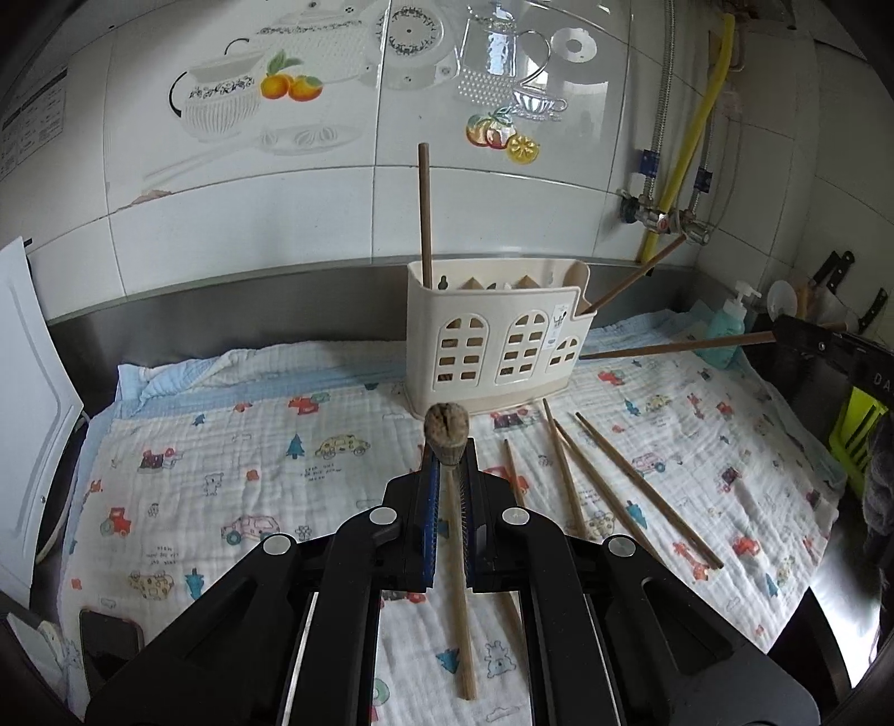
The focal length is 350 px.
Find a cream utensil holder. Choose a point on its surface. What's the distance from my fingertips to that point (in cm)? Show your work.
Where the fingertips would meet: at (450, 450), depth: about 13.1 cm
Cream utensil holder: at (498, 341), depth: about 30.1 cm
Ahead = object depth - fingertip depth = 30.1 - 13.1 = 17.0 cm
Right of the fingertips: about 4.2 cm
Down from the fingertips: about -5.2 cm
Total distance = sqrt(ahead^2 + right^2 + down^2) = sqrt(17.0^2 + 4.2^2 + (-5.2)^2) = 18.3 cm
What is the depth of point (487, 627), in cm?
18.2
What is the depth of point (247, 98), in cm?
22.1
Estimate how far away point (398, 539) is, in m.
0.069
